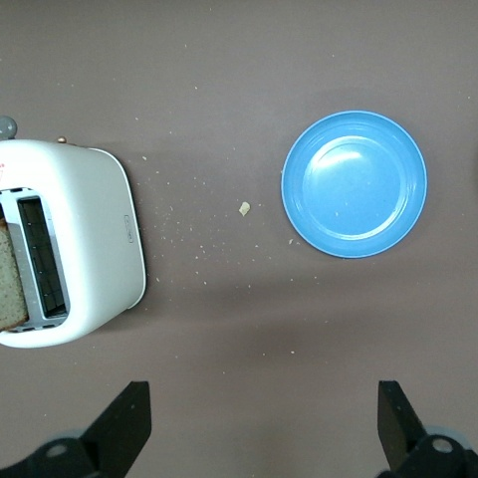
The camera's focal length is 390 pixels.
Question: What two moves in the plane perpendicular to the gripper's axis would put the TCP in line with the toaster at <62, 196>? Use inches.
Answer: 8.8 to the left; 3.5 up

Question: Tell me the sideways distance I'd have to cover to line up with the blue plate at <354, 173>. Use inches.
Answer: 3.9 to the right

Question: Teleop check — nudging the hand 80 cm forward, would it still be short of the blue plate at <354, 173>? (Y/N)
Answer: N

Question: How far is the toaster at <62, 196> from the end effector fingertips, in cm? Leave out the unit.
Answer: 34.0

